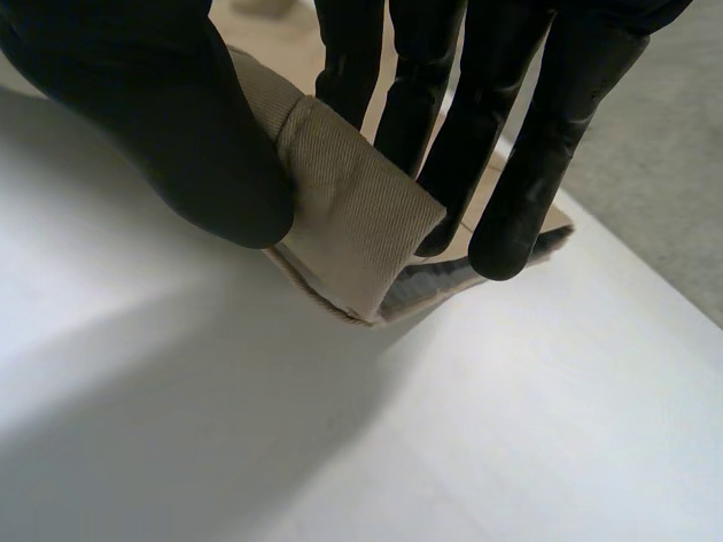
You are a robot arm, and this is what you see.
Query: camera to pixel column 40, row 210 distance pls
Use cm. A rough figure will do. Number only.
Result: 17
Query: Say which is more distant from the camera: pixel column 666, row 457 or pixel column 165, row 473.
Result: pixel column 666, row 457
Query: How much farther off is pixel column 544, row 340 than pixel column 429, row 470 (cm)? A rough figure will do. Number only.
Result: 11
Query: How far away from the viewer does pixel column 114, row 528 sit (cm)? A rough figure will do. Number only.
Result: 12
Query: Depth estimate for pixel column 216, row 450, please. Use cm. A rough figure will do. Number only.
Result: 15
Query: Estimate how far pixel column 429, row 470 lies from pixel column 165, row 473 in the physical scene. Use cm. A rough figure will do. Number only.
Result: 10
